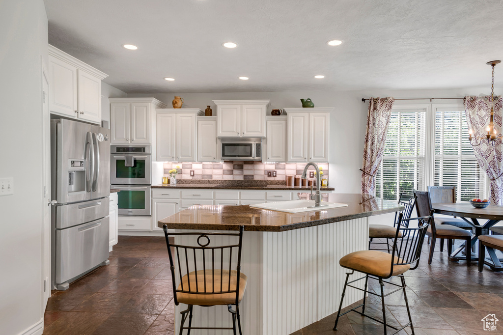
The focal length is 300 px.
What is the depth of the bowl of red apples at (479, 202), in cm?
399.8
